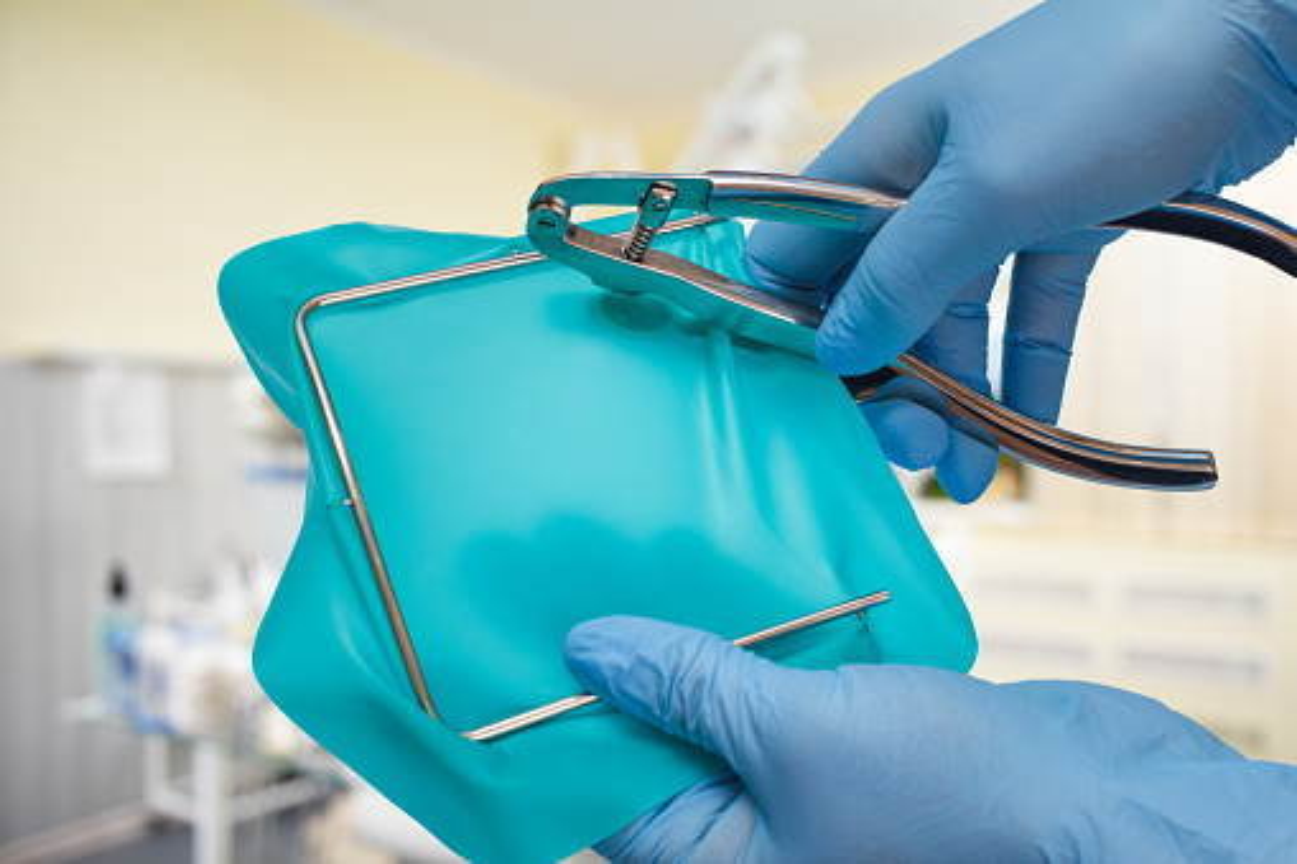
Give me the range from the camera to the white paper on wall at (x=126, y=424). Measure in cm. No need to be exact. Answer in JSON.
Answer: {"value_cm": 301}
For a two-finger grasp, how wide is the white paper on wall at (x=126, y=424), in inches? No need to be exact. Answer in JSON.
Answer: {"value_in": 9}
